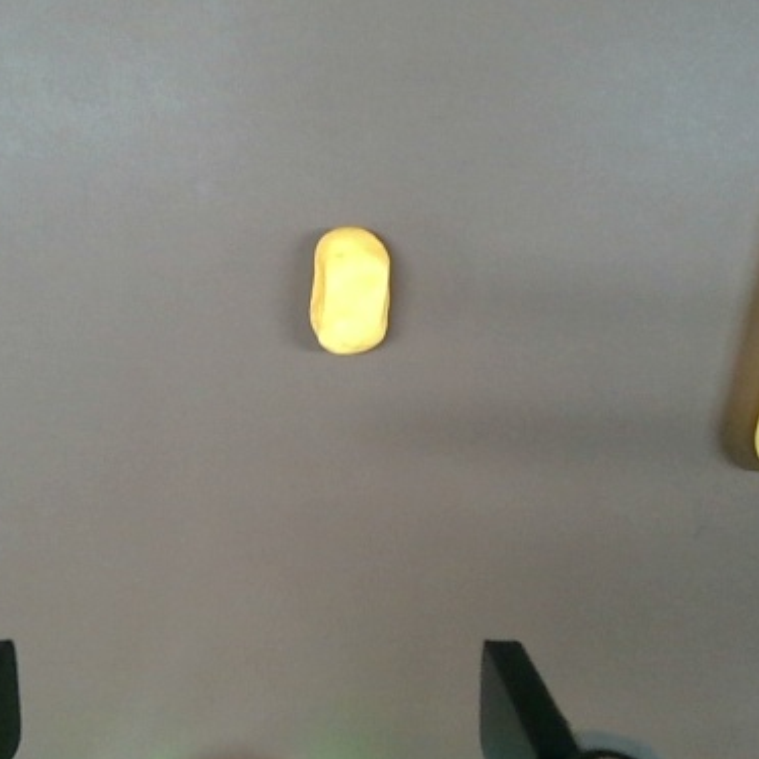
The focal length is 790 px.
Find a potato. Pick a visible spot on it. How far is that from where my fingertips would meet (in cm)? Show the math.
Where the fingertips would meet: pixel (251, 693), depth ≈ 16.4 cm
Potato: pixel (352, 289), depth ≈ 56.1 cm
Ahead = object depth − fingertip depth = 56.1 − 16.4 = 39.7 cm
Right of the fingertips ≈ 4.7 cm
Down from the fingertips ≈ -13.8 cm
Straight-line distance = √(ahead² + right² + down²) = √(39.7² + 4.7² + (-13.8)²) = 42.3 cm
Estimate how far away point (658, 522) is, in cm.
64.9
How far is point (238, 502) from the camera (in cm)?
66.2
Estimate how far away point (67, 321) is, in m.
0.630
